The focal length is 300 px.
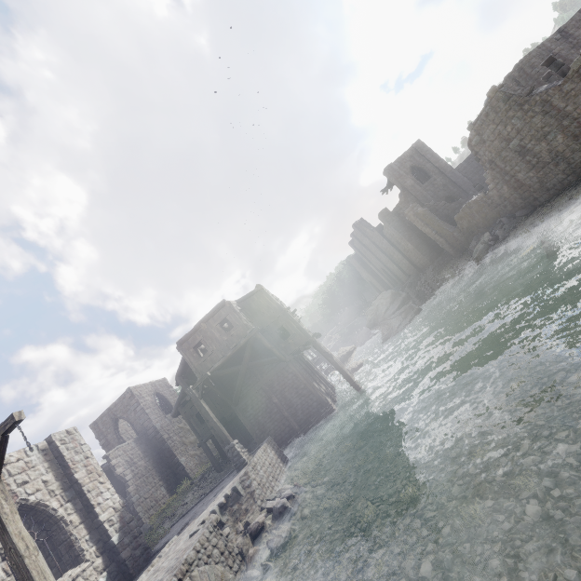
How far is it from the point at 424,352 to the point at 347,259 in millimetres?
58380

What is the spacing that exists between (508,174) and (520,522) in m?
22.8

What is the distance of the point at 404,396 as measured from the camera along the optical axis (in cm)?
1225

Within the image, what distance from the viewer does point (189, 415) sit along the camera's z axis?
23865 mm

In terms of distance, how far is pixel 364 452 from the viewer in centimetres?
1022

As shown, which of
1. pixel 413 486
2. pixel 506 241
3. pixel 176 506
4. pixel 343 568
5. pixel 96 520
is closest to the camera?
pixel 343 568

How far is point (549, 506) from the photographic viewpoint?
417 cm

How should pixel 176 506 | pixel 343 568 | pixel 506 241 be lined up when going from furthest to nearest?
1. pixel 506 241
2. pixel 176 506
3. pixel 343 568

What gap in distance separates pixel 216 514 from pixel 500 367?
9915 millimetres

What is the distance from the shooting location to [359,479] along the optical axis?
8.83 meters

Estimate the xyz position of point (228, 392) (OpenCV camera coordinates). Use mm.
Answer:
(-4412, 7280, 21167)

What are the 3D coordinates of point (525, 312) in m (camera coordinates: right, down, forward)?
(8.43, 0.79, 10.68)

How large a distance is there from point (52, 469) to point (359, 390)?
16192 millimetres

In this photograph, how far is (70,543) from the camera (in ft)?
36.0

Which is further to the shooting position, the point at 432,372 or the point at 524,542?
the point at 432,372

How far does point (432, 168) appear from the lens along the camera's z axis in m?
38.0

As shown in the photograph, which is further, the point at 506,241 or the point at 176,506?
the point at 506,241

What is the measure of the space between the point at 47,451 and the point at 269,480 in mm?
9507

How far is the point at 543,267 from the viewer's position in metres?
13.2

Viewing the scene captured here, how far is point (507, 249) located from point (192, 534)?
23034 millimetres

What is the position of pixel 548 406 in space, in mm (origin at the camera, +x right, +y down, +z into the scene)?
(5118, 2302, 5887)

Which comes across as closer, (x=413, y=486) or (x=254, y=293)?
(x=413, y=486)

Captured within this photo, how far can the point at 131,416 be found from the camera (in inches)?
1166
